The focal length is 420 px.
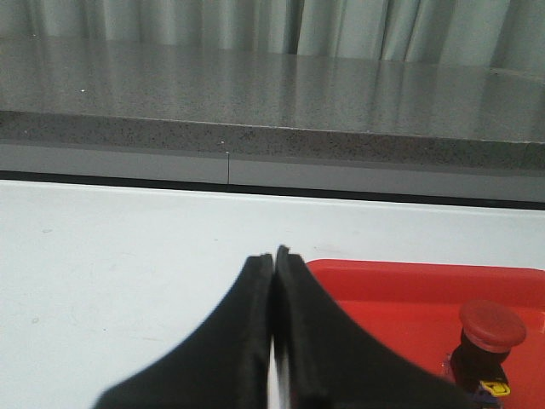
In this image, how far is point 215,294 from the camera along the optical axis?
1.257 feet

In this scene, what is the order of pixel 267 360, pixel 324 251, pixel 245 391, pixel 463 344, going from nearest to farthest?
pixel 245 391, pixel 267 360, pixel 463 344, pixel 324 251

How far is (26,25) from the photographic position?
1086mm

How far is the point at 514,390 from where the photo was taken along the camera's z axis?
30.6 centimetres

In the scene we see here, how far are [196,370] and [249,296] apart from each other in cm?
3.1

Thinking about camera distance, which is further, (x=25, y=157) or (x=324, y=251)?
(x=25, y=157)

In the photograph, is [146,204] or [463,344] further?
[146,204]

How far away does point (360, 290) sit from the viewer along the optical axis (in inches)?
14.95

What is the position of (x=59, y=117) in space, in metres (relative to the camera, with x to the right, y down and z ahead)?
(-0.265, -0.085, 0.521)

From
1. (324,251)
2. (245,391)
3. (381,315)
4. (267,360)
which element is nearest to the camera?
(245,391)

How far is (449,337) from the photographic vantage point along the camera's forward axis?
0.351 meters

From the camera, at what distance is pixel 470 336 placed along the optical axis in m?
0.261

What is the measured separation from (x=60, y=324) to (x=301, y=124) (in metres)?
0.344

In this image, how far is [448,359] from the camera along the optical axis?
0.998 ft

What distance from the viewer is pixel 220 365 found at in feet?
0.217

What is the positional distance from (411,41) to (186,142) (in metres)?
0.760

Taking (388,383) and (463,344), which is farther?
(463,344)

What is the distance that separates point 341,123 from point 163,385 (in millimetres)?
514

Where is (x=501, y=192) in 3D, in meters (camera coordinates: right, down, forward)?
(0.306, 0.009, 0.564)

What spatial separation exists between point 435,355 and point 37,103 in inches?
21.50

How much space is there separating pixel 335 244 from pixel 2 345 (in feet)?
1.047

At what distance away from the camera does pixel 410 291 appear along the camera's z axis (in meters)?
0.381

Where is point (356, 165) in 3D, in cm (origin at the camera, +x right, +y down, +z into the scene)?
(10.9, -2.6, 54.9)
